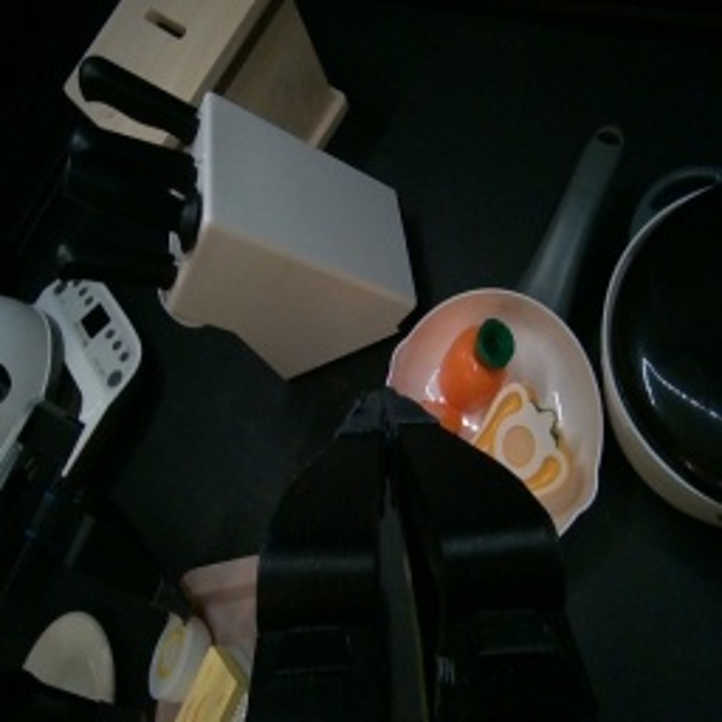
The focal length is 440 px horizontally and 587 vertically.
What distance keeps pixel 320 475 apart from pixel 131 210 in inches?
8.35

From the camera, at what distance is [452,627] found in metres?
0.072

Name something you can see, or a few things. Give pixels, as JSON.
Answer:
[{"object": "dark pan", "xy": [664, 339]}, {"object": "white block", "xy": [297, 241]}, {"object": "small orange plate", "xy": [430, 353]}, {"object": "fried egg", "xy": [523, 430]}]

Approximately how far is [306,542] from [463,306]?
10.37 inches

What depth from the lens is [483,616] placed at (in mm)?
71

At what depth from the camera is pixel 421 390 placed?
0.331m

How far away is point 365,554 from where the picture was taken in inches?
2.86

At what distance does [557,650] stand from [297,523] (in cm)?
4.5

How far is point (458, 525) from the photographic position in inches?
3.00

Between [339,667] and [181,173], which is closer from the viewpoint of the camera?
[339,667]

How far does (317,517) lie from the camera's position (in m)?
0.080

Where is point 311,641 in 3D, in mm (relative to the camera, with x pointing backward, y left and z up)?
(-71, 8, -34)

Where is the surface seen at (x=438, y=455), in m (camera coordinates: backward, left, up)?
(-0.098, -0.017, -0.016)

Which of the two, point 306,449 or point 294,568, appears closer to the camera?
point 294,568

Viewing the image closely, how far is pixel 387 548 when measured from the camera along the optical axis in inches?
12.60

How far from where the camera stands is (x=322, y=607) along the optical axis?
71 mm

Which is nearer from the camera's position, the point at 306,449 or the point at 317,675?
the point at 317,675
